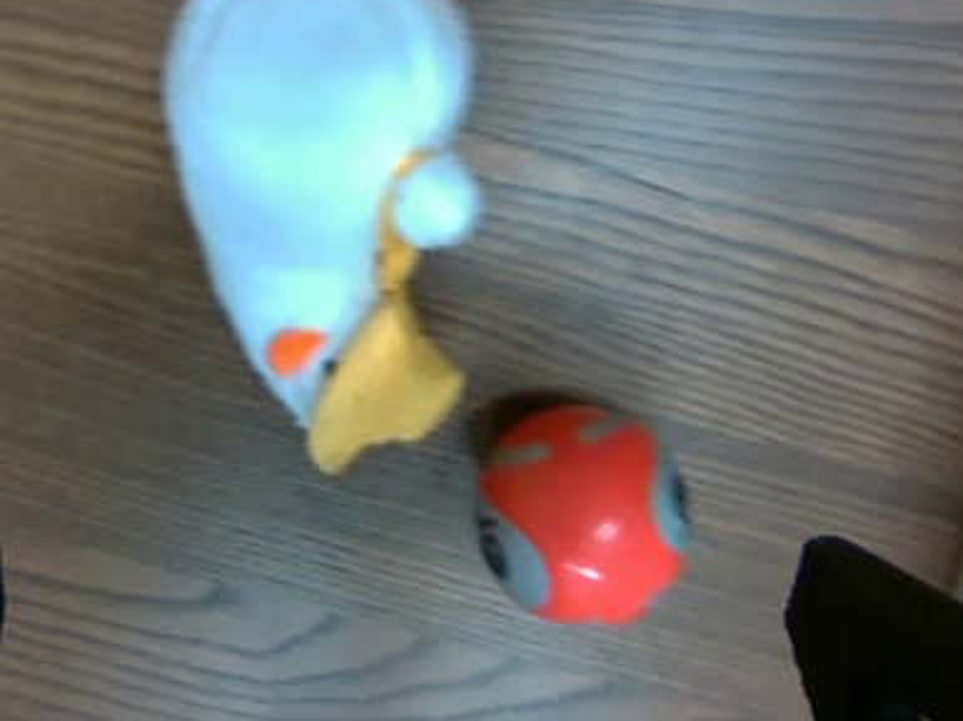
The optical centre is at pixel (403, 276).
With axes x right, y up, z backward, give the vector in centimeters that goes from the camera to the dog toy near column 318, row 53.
[-1.8, 4.7, -17.0]
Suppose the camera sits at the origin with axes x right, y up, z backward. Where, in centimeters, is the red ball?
[4.5, -6.2, -20.0]
